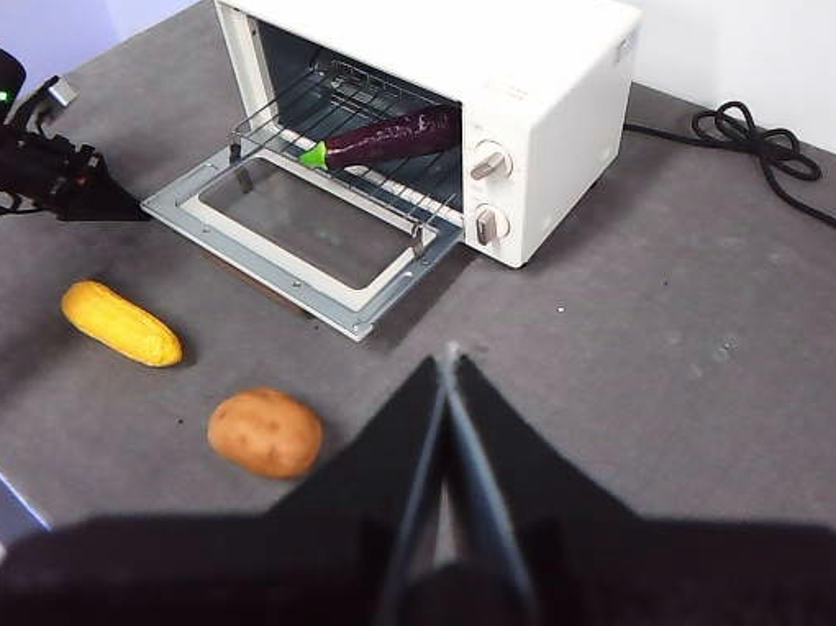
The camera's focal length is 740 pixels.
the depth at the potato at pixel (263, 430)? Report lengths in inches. Estimated at 22.1 in.
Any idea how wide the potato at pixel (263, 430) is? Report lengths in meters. Approximately 0.060 m.
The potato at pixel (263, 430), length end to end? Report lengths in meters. Around 0.086 m long.
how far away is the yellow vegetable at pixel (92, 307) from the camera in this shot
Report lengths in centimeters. 66.4 cm from the camera.
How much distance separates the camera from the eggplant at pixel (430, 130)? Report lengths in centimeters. About 70.7 cm from the camera.
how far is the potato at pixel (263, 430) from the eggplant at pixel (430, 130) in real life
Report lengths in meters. Looks like 0.313 m.
